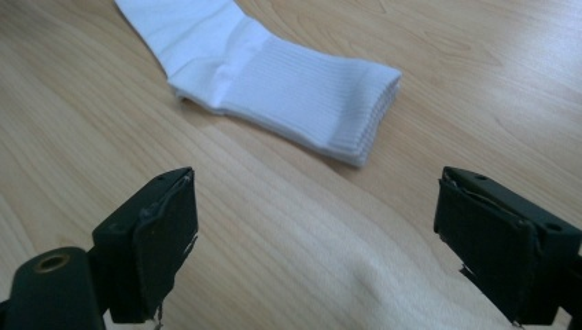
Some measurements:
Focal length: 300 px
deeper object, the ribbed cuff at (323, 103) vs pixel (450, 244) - The ribbed cuff at (323, 103)
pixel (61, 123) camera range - 0.213 metres
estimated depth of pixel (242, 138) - 0.199 metres
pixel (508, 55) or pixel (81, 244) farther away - Pixel (508, 55)
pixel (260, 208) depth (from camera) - 0.175 metres
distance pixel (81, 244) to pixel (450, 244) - 0.187 metres
